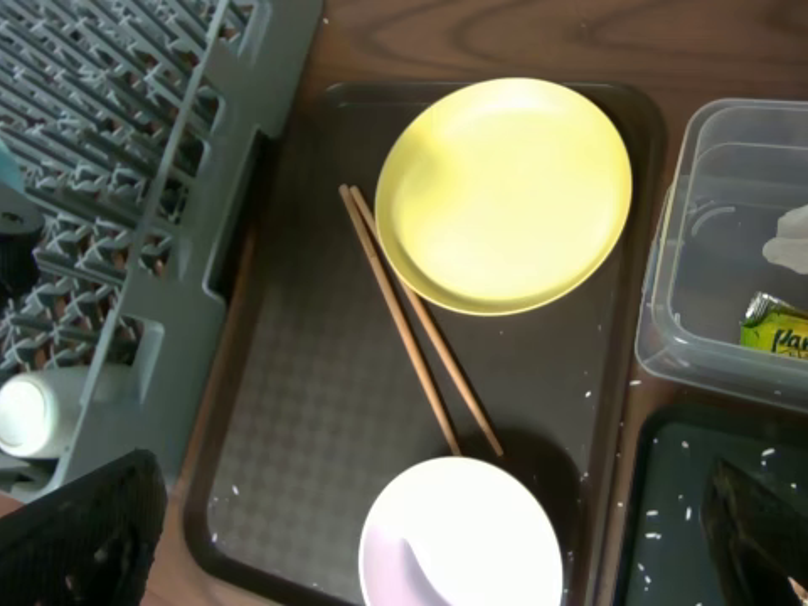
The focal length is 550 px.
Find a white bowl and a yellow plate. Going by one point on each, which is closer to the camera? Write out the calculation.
White bowl: at (458, 544), depth ≈ 34.6 cm
Yellow plate: at (504, 192), depth ≈ 41.1 cm
Comparison: 34.6 < 41.1
Answer: white bowl
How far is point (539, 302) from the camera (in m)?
0.37
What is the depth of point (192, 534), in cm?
41.6
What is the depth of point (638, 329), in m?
0.35
